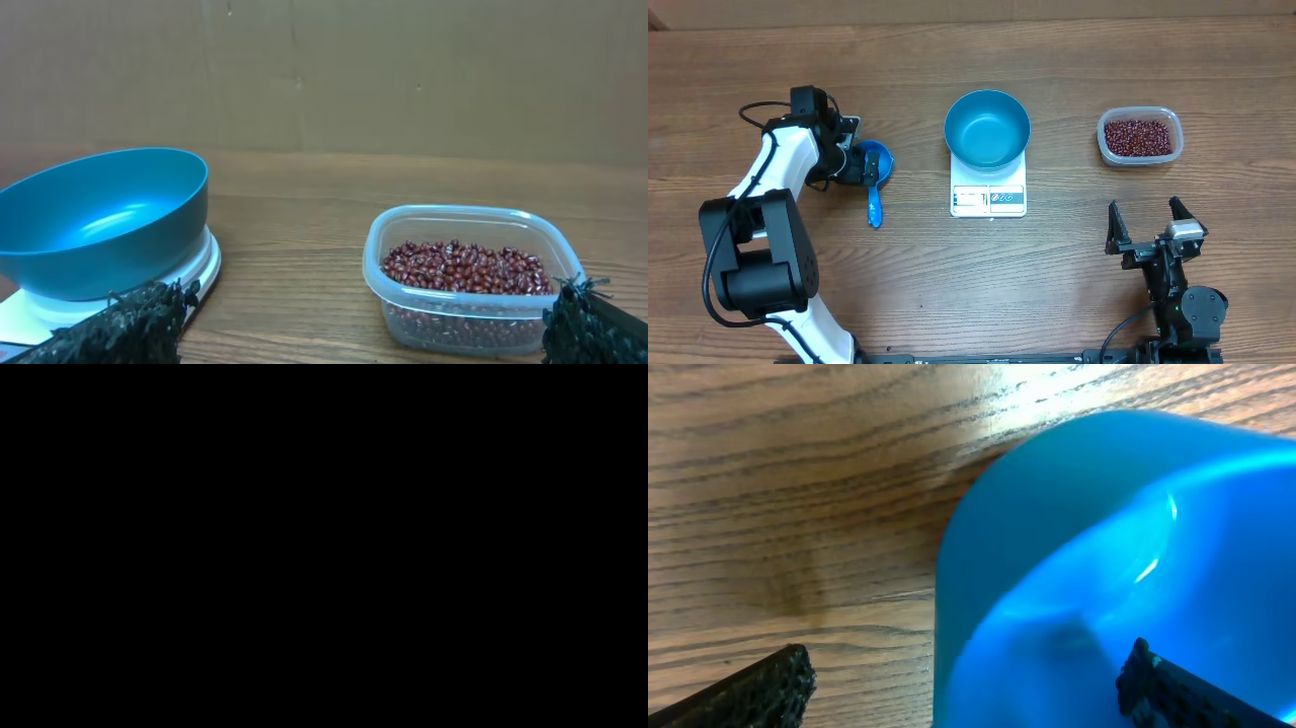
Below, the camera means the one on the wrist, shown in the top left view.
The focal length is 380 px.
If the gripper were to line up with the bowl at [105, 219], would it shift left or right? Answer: left
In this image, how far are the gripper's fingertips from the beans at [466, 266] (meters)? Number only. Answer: 0.239
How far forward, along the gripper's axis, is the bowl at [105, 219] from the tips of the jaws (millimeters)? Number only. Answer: 245
